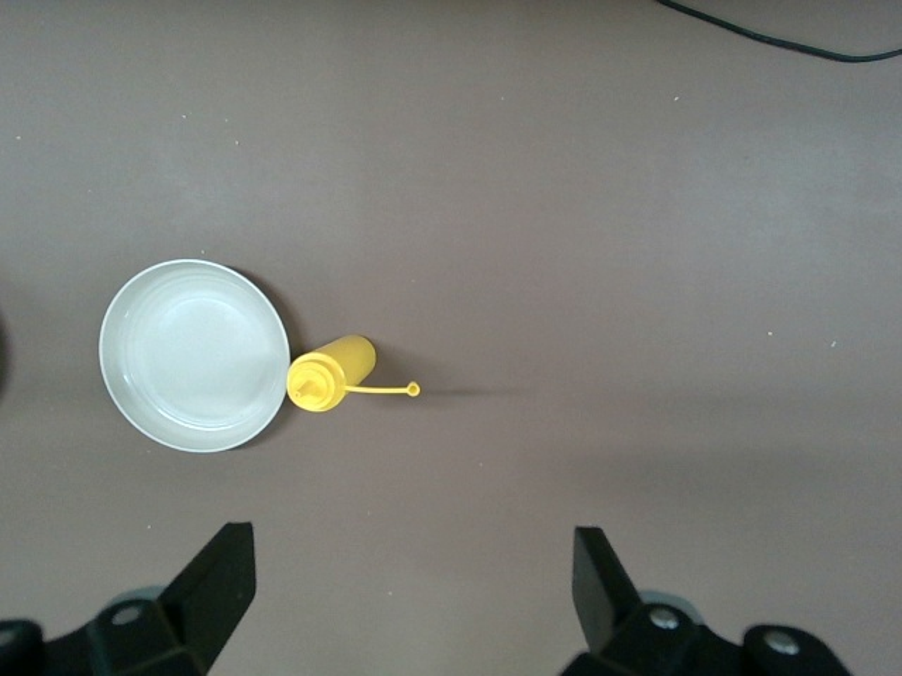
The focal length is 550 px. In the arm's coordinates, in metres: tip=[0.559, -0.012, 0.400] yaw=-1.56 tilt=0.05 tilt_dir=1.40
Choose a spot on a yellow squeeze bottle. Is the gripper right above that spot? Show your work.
Yellow squeeze bottle: at (330, 372)
Where the gripper would land: (458, 356)
Error right in the picture ≈ -0.098 m
Error up in the picture ≈ 0.006 m, after correcting for the viewing angle (in raw pixels, the point is below the landing spot)
Picture right, in the arm's axes = (cos(yaw), sin(yaw)) = (cos(-1.56), sin(-1.56)) = (0.011, -1.000)
Picture up, in the arm's axes = (-sin(yaw), cos(yaw)) = (1.000, 0.011)
Move = error right × picture right + error up × picture up = -0.098 × (0.011, -1.000) + 0.006 × (1.000, 0.011) = (0.005, 0.098) m
New position = tip + move = (0.559, -0.012) + (0.005, 0.098) = (0.564, 0.086) m
Length of the move = √(0.005² + 0.098²) = 0.098 m
Lined up (within 0.02 m)? 0.098 ≥ 0.02, so no
